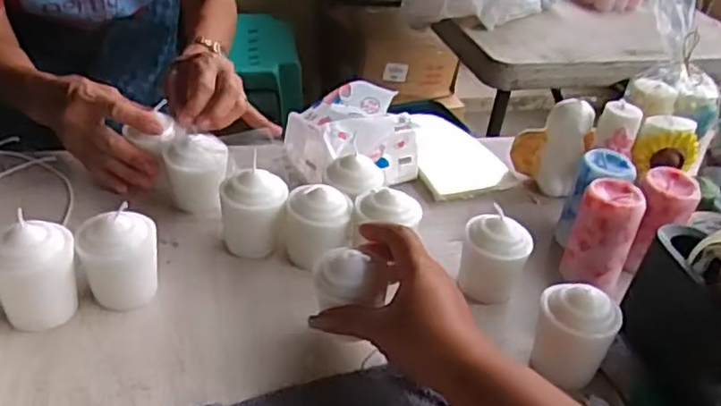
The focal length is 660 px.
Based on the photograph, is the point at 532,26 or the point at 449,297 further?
the point at 532,26

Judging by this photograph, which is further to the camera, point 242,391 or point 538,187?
point 538,187

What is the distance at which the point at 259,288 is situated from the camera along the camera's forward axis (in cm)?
55.0

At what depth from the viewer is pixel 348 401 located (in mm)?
462

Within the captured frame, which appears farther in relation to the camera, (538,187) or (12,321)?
(538,187)

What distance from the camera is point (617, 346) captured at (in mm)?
512

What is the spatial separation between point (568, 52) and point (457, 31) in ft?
0.615

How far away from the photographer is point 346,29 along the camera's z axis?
1.895 m

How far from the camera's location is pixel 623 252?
0.582m

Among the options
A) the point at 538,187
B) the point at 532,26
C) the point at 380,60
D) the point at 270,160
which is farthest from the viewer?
the point at 380,60

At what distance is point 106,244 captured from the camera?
0.485m

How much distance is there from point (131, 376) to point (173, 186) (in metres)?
0.204

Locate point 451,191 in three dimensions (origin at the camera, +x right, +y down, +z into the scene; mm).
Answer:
(95, -12, 686)

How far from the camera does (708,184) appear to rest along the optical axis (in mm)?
700

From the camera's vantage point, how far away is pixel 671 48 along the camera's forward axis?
71.6cm

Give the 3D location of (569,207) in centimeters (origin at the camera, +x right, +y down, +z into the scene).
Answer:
(20.3, 0.5, 64.1)

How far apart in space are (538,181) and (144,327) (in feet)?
1.463

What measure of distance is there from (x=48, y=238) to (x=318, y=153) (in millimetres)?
272

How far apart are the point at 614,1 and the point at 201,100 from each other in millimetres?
991

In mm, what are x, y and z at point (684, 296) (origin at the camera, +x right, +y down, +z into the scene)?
(231, 67, 469)

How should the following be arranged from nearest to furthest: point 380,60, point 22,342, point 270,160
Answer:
point 22,342 → point 270,160 → point 380,60

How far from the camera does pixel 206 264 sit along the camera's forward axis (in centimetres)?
56.7

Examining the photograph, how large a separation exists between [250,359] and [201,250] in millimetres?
129
